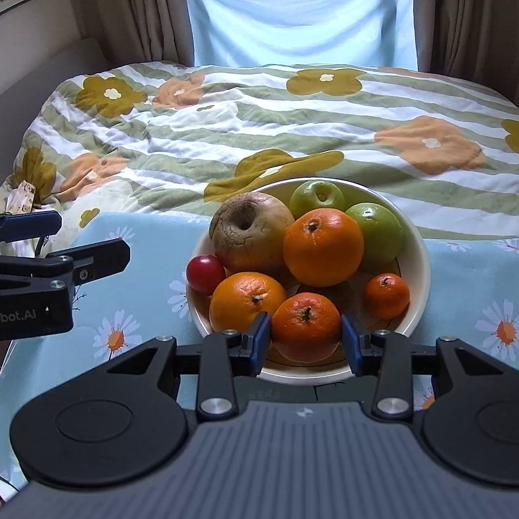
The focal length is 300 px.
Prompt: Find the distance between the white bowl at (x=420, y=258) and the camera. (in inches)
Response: Approximately 9.1 inches

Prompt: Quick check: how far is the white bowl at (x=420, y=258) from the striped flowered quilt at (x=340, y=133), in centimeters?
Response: Approximately 58.0 centimeters

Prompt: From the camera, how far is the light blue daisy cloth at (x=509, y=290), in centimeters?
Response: Approximately 23.8 centimeters

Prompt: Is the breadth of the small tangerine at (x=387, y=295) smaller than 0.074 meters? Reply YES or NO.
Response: YES

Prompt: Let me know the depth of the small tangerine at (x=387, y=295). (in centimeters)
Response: Approximately 21.4 centimeters

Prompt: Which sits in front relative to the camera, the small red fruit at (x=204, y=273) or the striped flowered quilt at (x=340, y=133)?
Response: The small red fruit

